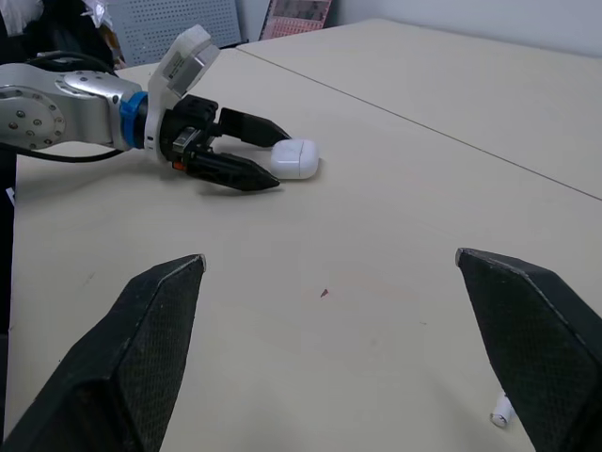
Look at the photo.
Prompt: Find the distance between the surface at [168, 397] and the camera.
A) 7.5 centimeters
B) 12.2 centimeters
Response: A

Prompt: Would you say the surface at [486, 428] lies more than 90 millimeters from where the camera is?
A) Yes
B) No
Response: A

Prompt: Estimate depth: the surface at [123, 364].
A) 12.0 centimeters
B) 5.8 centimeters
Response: B

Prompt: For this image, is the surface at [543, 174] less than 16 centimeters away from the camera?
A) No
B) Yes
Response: A

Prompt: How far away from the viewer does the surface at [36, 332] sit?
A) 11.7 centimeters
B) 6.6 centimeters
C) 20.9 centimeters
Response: C

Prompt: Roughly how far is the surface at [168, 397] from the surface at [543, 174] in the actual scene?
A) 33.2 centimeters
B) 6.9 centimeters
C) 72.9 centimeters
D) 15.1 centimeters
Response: A

